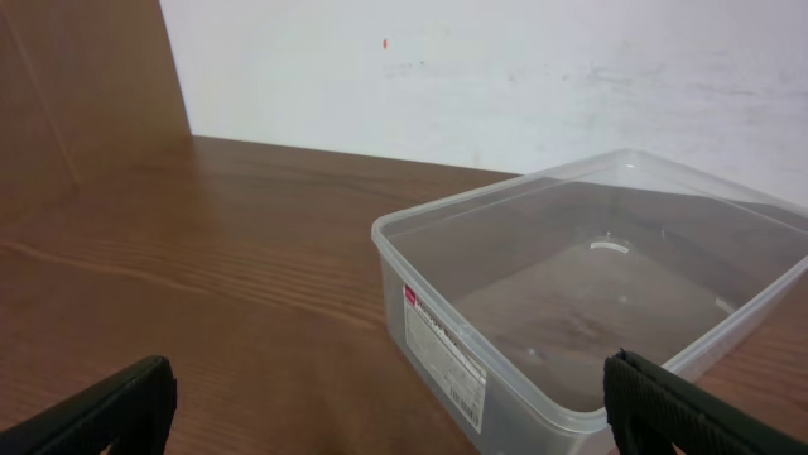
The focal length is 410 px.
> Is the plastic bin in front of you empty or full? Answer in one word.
Empty
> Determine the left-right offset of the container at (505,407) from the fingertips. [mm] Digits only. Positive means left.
-49
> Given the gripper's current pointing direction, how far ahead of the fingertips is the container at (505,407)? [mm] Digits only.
70
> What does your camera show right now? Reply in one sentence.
A clear plastic bin with a label on its side sits on a brown wood-look surface in front of a white wall, with black gripper fingers at the lower corners.
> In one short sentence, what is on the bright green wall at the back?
The wall at the back is white, not green, and has a small reddish mark on it.
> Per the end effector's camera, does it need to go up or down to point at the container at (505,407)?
down
